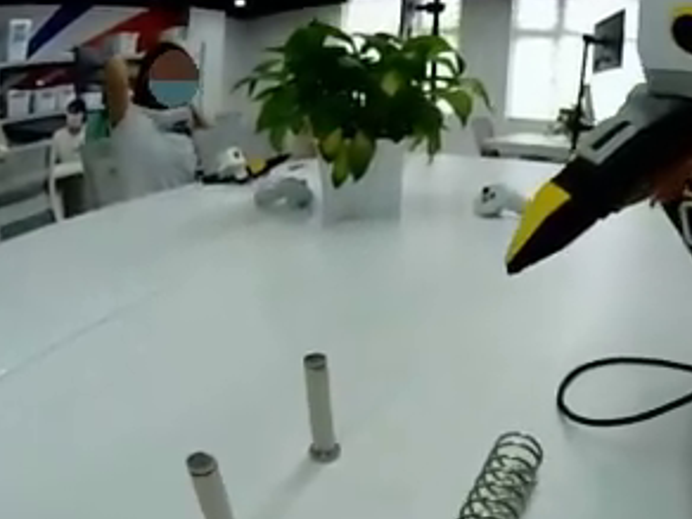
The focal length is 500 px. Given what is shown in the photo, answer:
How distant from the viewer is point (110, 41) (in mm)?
4916

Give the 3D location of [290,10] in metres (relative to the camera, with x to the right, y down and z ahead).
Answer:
(-0.913, -3.295, 6.115)

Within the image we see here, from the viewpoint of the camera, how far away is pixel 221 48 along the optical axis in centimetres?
635.9

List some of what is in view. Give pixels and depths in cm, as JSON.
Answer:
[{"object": "leafy potted plant", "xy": [354, 98], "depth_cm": 73.1}]

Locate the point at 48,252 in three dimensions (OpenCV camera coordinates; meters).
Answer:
(-0.513, -0.025, 0.744)

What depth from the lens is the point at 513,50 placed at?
4.921m

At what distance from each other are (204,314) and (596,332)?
347 millimetres

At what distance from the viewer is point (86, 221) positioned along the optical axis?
98.2 cm

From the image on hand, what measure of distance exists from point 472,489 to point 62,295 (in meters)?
0.519

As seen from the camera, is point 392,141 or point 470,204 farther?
point 470,204

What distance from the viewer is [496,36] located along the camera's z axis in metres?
5.015

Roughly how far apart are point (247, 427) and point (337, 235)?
44.4 cm

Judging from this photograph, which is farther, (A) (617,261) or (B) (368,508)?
(A) (617,261)

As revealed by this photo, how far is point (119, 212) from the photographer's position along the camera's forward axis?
104.4 centimetres

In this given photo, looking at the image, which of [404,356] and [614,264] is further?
[614,264]

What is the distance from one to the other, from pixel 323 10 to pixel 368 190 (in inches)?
236.69

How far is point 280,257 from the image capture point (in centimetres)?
62.1

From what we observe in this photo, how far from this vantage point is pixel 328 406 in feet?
0.800
